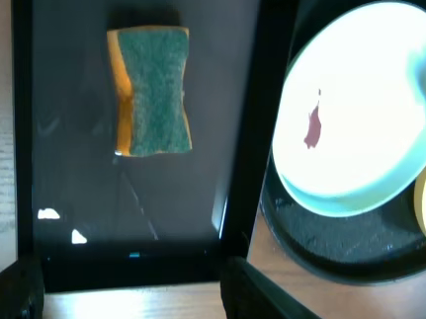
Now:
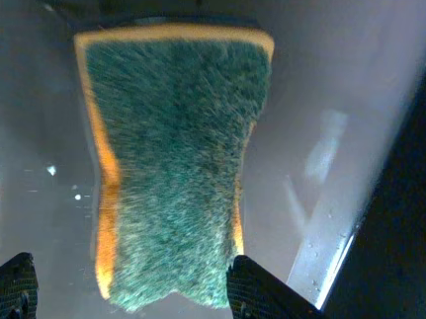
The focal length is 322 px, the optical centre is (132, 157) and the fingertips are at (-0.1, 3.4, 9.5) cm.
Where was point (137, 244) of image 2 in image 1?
[143, 119]
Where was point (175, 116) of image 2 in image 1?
[153, 61]
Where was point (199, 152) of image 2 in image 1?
[165, 76]
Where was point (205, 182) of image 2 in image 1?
[168, 89]
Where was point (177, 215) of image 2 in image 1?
[158, 106]
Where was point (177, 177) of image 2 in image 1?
[156, 89]
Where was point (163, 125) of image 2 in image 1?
[149, 66]
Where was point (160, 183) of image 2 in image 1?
[150, 91]
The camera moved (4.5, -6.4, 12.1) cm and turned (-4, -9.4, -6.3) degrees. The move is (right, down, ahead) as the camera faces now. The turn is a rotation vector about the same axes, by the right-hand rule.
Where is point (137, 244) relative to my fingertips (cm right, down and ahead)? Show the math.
Match in image 1: (143, 119)
Lens distortion: small
Corrected for the turn = (143, 119) rotated by (4, 9.4, 6.3) degrees = (203, 99)
Disparity in y = 99 - 244 = -145 px
Pixels from centre = 99 - 157 = -58 px
Depth = (focal length * move down - pixels from centre * move ahead) / disparity = (322 * (-6.4) - (-58) * 12.1) / (-145) = (-2060.8 - (-701.8)) / (-145) = -1359 / (-145) = 9.4 cm
Right of the camera = (x - centre x) * depth / focal length = (137 - 132) * 9.4 / 322 = 0.1 cm
Down from the camera = (y - centre y) * depth / focal length = (244 - 157) * 9.4 / 322 = 2.5 cm
Offset = (right, down, depth) - fingertips = (0.1, 2.5, 9.4) - (-0.1, 3.4, 9.5) = (0.2, -0.9, -0.1) cm
Between the fingers? yes
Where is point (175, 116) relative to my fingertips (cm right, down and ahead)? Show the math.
Match in image 1: (153, 61)
Lens distortion: small
Corrected for the turn = (153, 61) rotated by (4, 9.4, 6.3) degrees = (221, 39)
Disparity in y = 39 - 116 = -77 px
Pixels from centre = 39 - 157 = -118 px
Depth = (focal length * move down - pixels from centre * move ahead) / disparity = (322 * (-6.4) - (-118) * 12.1) / (-77) = (-2060.8 - (-1427.8)) / (-77) = -633 / (-77) = 8.2 cm
Right of the camera = (x - centre x) * depth / focal length = (175 - 132) * 8.2 / 322 = 1.1 cm
Down from the camera = (y - centre y) * depth / focal length = (116 - 157) * 8.2 / 322 = -1.0 cm
Offset = (right, down, depth) - fingertips = (1.1, -1.0, 8.2) - (-0.1, 3.4, 9.5) = (1.2, -4.4, -1.3) cm
Between the fingers? no
